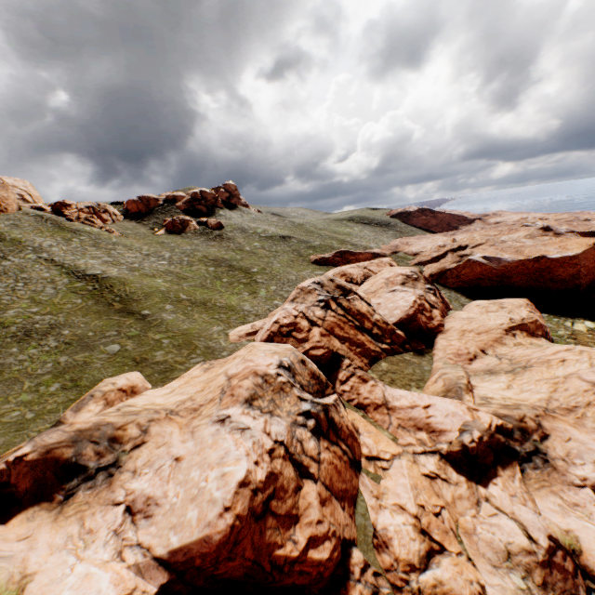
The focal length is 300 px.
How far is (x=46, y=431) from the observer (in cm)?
1778

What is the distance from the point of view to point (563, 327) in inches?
1652

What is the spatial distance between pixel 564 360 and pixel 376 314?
17210 millimetres

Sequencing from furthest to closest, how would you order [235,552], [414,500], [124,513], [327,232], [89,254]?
[327,232] > [89,254] > [414,500] > [124,513] > [235,552]

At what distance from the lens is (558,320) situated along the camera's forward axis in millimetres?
43844

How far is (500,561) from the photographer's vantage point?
1582cm

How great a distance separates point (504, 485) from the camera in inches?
755

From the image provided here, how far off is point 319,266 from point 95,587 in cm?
5186

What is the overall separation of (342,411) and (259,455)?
8.69m

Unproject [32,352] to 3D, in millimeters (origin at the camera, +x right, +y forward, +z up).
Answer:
(-23448, 26281, -4887)

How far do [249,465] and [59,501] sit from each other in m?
10.4

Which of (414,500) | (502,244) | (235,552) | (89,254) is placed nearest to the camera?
(235,552)

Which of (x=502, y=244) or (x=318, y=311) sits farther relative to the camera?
(x=502, y=244)

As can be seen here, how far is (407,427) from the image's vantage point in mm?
23500

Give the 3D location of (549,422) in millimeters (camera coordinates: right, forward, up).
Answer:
(19130, 22547, -9477)

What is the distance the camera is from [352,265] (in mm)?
51969

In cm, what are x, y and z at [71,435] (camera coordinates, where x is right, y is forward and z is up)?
(-1319, 1733, -804)

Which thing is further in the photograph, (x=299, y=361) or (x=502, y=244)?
(x=502, y=244)

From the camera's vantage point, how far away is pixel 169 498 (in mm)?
14641

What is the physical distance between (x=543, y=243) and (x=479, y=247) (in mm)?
10488

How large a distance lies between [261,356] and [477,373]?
22.8 m

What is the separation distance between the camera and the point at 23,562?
12.5m

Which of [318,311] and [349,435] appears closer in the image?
[349,435]
